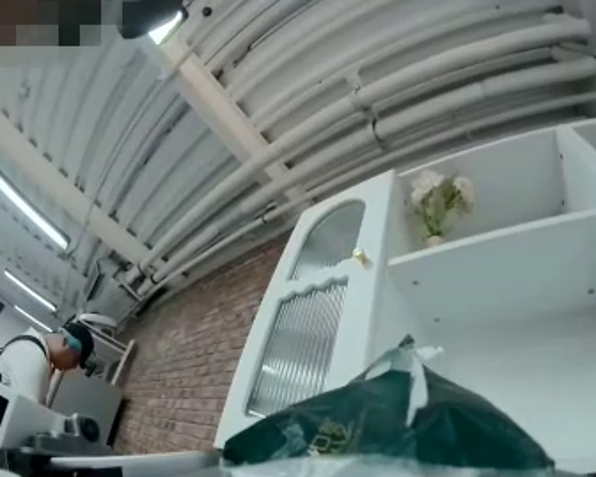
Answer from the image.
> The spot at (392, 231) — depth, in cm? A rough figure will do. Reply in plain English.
Depth: 52 cm.
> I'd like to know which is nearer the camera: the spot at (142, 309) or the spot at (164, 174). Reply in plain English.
the spot at (164, 174)
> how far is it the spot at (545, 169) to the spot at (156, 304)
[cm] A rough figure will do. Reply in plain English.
It's about 377 cm.
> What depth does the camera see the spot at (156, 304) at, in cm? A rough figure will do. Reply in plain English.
Maybe 330 cm.
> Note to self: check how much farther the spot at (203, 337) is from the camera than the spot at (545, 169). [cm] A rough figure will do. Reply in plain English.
That's about 118 cm.
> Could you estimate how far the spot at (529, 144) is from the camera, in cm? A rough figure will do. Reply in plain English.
I'd say 49 cm.
